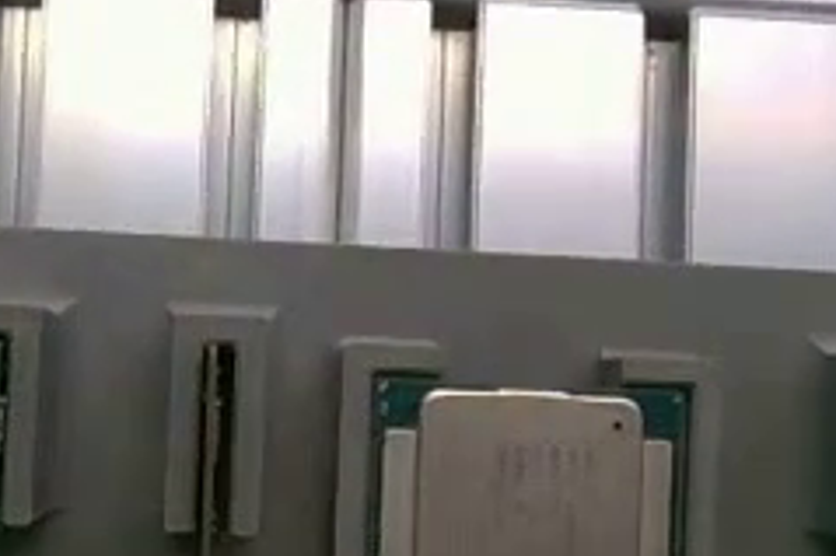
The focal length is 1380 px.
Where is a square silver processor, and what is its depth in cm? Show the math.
Position in the image: (529, 473)
Endpoints: (417, 516), (638, 525)
Span in pixels = √((638 - 417)² + (525 - 516)²) = 221 px
Real span ≈ 3.7 cm
Depth = focal length · real span / span in pixels = 1380 · 3.7 / 221 = 23.1 cm
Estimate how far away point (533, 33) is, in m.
0.255
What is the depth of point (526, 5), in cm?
25.5
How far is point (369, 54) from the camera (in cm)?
25.4
